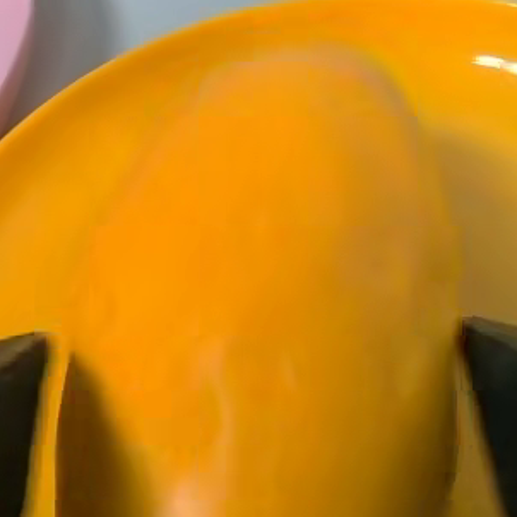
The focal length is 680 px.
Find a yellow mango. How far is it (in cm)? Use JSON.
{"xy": [257, 418], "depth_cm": 7.8}
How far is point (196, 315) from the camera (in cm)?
8.4
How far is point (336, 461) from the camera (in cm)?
7.7
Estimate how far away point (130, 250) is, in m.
0.093
